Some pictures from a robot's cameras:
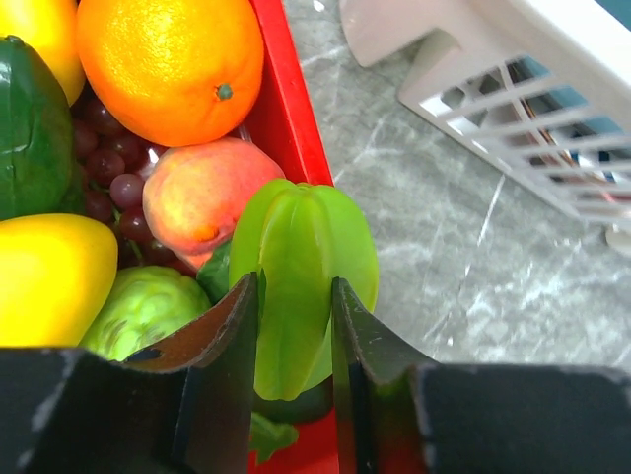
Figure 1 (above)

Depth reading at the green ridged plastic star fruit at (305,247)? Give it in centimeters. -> 13.2
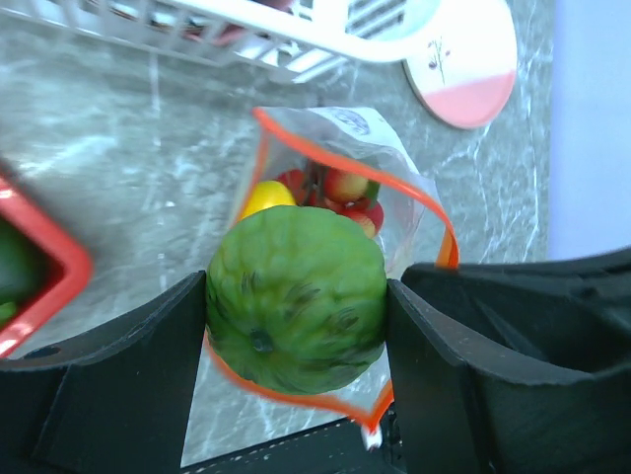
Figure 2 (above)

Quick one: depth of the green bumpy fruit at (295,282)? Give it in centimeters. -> 11.8
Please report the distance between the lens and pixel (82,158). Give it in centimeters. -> 31.7
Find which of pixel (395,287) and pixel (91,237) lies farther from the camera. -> pixel (91,237)
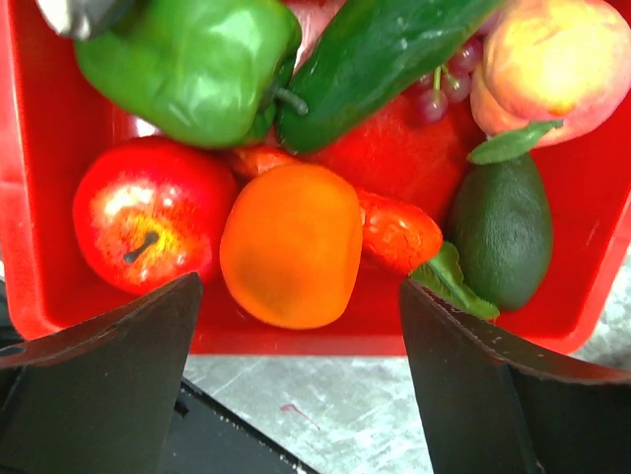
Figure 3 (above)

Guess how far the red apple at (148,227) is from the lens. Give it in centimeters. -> 16.3
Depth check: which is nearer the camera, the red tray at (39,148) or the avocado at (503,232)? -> red tray
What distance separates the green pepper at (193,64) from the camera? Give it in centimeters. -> 14.5
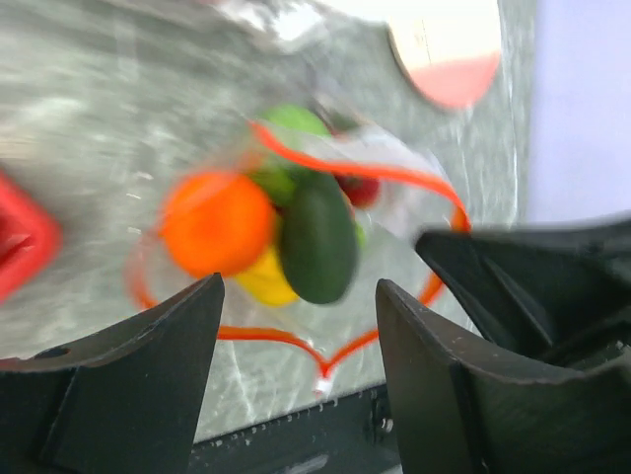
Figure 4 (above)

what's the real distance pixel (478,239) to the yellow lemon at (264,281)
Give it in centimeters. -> 16.2
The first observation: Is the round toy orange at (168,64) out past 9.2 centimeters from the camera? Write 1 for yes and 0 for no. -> 1
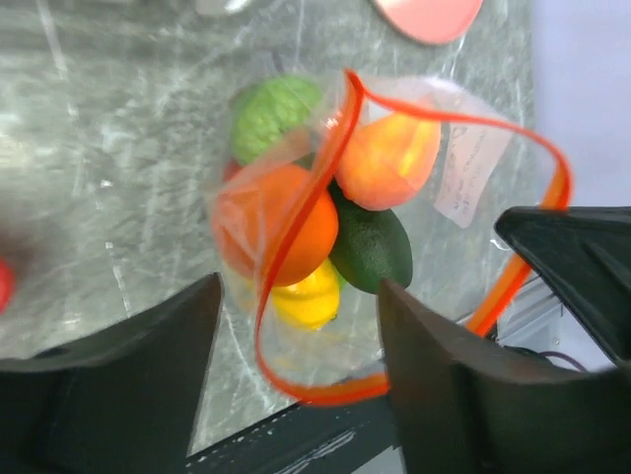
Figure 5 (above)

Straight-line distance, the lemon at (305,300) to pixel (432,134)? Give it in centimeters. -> 14.4
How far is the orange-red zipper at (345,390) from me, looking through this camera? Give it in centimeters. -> 21.2
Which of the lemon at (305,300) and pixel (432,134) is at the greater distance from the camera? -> lemon at (305,300)
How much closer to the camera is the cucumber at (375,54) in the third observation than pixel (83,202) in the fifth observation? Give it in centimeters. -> 13.0
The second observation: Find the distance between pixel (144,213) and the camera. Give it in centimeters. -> 34.3
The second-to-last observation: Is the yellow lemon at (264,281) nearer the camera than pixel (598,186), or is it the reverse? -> yellow lemon at (264,281)
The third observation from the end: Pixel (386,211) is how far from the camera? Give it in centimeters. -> 21.5
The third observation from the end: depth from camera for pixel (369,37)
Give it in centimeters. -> 15.9
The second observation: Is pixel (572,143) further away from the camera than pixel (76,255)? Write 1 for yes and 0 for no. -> 1
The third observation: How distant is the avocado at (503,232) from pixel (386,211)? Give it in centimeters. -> 6.5
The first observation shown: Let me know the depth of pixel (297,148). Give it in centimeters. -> 17.8
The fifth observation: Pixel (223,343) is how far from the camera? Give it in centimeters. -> 36.0
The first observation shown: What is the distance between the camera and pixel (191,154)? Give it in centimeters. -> 17.3
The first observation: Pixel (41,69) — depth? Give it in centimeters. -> 13.1
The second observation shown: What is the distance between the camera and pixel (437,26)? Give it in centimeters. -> 27.8
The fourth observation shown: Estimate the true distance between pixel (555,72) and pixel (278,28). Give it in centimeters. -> 54.7
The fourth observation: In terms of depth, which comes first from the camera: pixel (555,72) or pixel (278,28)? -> pixel (278,28)
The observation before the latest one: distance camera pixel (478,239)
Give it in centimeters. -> 18.3
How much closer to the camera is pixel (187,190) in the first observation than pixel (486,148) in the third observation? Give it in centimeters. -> 4.1
